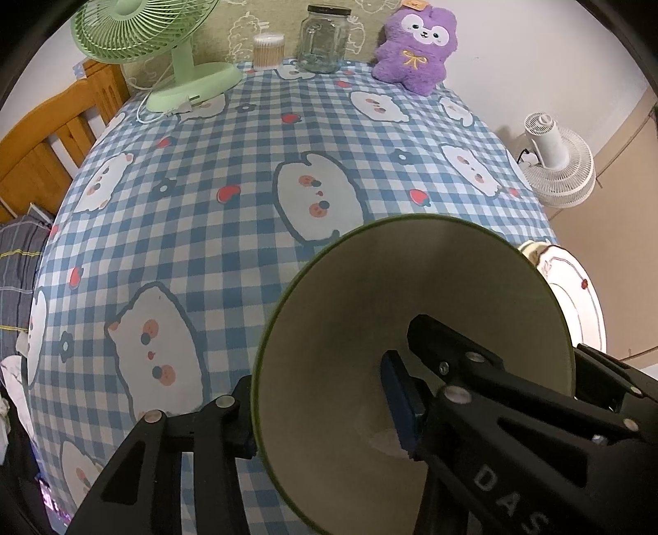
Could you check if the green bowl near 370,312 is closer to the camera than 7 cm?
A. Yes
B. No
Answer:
B
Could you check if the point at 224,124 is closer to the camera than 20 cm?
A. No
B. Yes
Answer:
A
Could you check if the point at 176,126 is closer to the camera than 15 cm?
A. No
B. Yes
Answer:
A
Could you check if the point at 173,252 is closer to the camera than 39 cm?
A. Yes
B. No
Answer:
A
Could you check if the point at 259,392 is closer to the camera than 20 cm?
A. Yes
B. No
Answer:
A
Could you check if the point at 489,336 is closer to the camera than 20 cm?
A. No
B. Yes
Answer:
B
